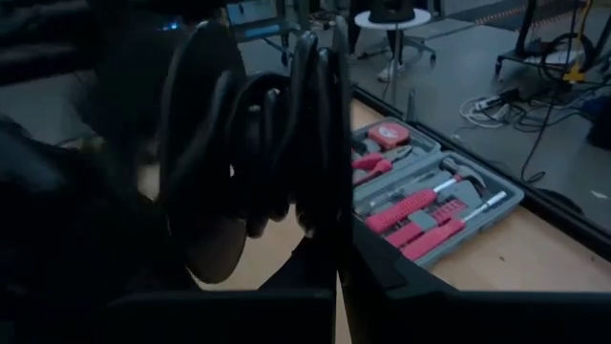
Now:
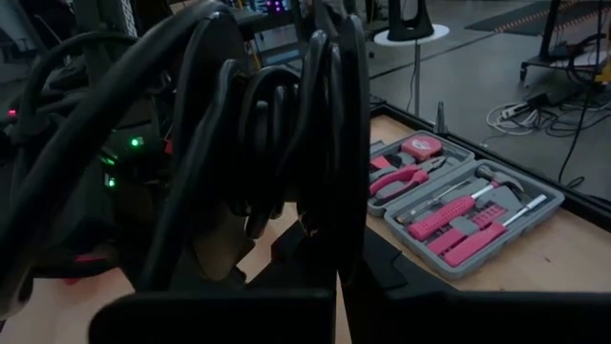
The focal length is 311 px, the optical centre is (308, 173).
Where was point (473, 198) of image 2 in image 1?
[434, 191]
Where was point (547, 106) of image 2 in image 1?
[518, 101]
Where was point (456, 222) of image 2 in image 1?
[415, 216]
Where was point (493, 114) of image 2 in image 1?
[466, 105]
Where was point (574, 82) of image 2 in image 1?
[544, 79]
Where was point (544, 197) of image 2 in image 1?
[504, 194]
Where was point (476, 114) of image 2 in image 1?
[451, 104]
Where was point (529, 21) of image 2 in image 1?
[508, 15]
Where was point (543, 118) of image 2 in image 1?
[513, 113]
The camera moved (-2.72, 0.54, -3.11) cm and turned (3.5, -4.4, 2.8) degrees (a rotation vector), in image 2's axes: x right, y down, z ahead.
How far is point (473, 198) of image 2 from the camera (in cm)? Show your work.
In image 1: (434, 191)
Lens distortion: small
Without the rotation = (434, 191) rotated by (-3.5, 4.4, -2.8) degrees = (465, 204)
Parallax in x = 465 - 473 = -8 px, too small to triangulate
Depth by eye ≈ 42.8 cm
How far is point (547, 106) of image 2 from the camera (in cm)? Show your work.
In image 1: (518, 101)
Lens distortion: small
Without the rotation = (518, 101) rotated by (-3.5, 4.4, -2.8) degrees = (548, 106)
Parallax in x = 548 - 547 = 1 px, too small to triangulate
Depth by eye ≈ 211.3 cm
